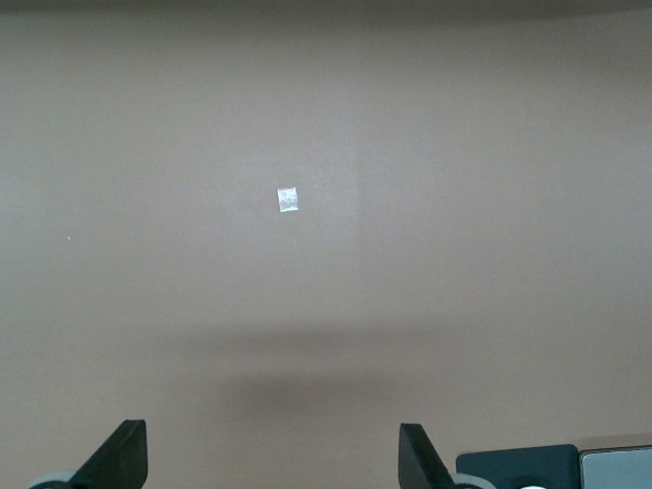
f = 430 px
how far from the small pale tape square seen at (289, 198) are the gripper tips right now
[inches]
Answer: Approx. 16.7 in.
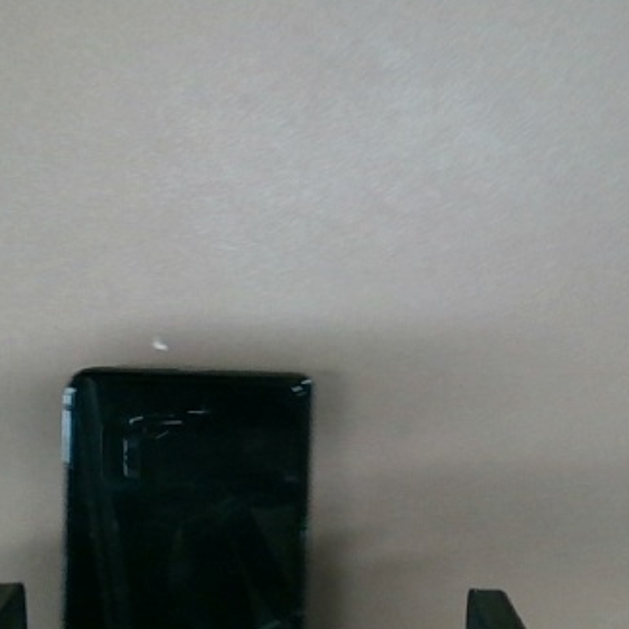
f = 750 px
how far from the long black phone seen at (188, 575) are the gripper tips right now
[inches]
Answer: Approx. 2.2 in.
